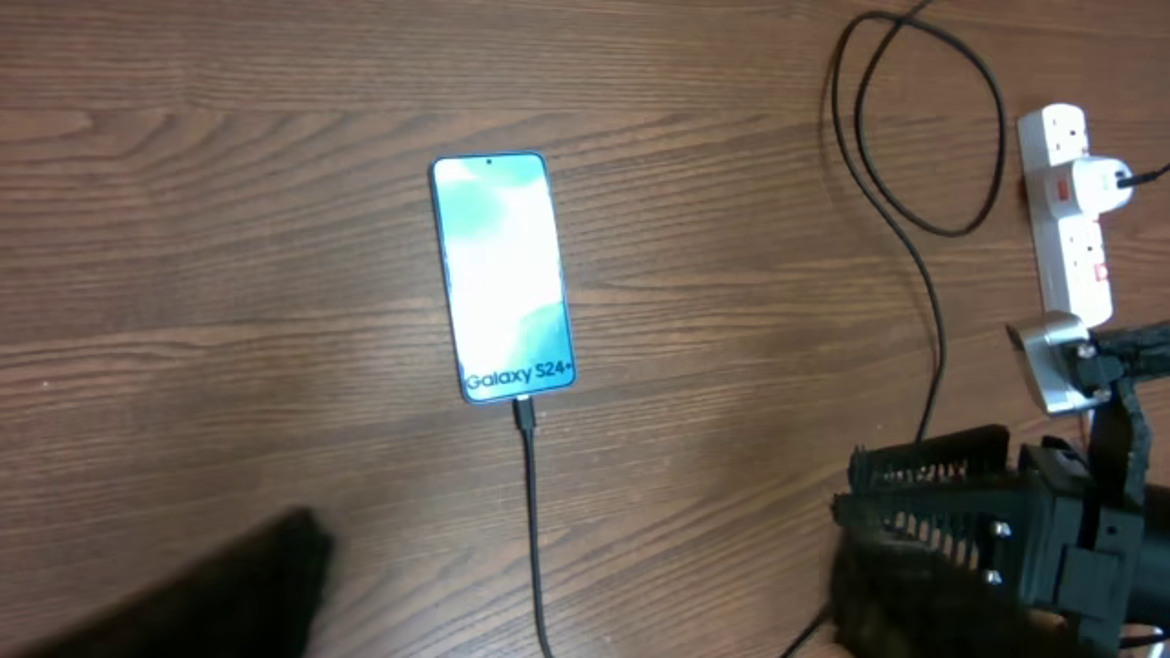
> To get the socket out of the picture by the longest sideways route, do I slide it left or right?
Left.
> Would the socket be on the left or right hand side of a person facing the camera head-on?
Left.
